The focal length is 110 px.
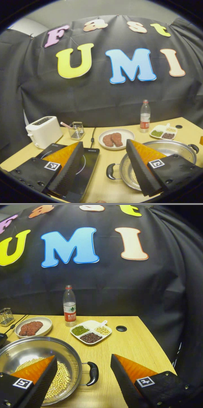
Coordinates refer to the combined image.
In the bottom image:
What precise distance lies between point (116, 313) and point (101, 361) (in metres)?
0.387

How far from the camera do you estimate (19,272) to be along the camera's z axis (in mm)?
513

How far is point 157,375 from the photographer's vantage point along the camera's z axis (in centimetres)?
6.8

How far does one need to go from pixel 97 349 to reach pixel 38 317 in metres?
0.411

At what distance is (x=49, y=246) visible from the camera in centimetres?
48.9

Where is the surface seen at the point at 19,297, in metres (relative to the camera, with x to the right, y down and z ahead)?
(-0.574, -0.087, 0.575)

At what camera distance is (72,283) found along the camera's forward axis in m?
0.587

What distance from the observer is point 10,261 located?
455 millimetres

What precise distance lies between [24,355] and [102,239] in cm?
74.0

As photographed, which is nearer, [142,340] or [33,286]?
[142,340]

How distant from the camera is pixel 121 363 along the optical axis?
0.111m

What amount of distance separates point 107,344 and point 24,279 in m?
0.673

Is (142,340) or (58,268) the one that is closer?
(142,340)

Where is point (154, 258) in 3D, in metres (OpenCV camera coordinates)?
(0.344, -0.335, 0.521)

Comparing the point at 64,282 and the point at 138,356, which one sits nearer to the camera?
the point at 138,356

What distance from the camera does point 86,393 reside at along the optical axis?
17.5cm

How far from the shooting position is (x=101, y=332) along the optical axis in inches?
17.53
